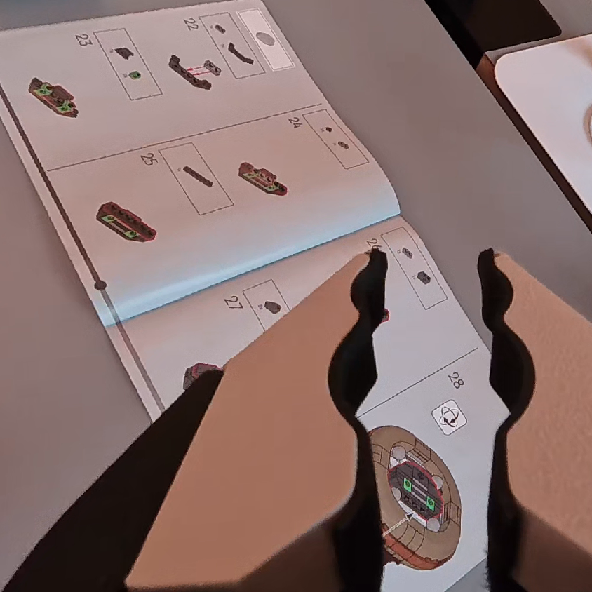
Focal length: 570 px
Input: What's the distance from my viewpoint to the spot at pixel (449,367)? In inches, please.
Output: 12.4
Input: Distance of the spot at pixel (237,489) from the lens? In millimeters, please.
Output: 78
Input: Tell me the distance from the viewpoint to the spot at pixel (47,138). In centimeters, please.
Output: 35.3
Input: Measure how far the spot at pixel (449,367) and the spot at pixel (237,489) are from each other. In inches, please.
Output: 10.1
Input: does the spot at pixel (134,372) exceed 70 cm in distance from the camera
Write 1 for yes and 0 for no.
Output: 0
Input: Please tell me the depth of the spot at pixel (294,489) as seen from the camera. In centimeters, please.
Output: 7.6
